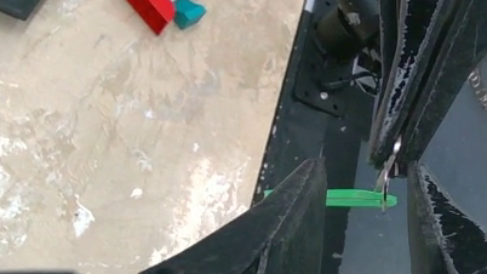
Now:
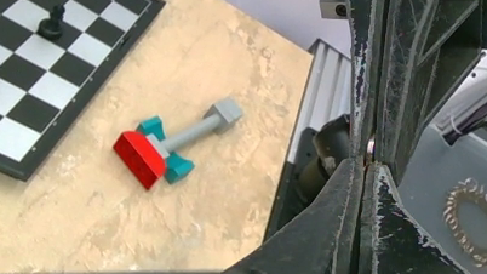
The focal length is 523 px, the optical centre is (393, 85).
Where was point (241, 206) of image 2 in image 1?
[257, 55]
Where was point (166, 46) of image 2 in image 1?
out of view
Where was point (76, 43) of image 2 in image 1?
out of view
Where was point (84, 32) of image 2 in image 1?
out of view
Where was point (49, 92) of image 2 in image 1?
out of view
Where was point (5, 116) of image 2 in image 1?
out of view
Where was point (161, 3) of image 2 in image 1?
out of view
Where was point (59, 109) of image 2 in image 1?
out of view
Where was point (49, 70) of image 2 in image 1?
out of view
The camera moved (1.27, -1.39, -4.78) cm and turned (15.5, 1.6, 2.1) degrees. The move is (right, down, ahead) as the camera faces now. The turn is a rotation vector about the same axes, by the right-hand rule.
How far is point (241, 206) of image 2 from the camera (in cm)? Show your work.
Same point in image 1: (257, 55)
Lens distortion: small
Without the rotation = (257, 55) rotated by (-15.5, -1.6, -2.1) degrees = (240, 204)
Parallax in y = 204 - 206 = -2 px, too small to triangulate
Depth by eye ≈ 63.5 cm
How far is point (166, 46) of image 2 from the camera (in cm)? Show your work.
Same point in image 1: out of view, so can't triangulate
Depth by eye ≈ 70.3 cm
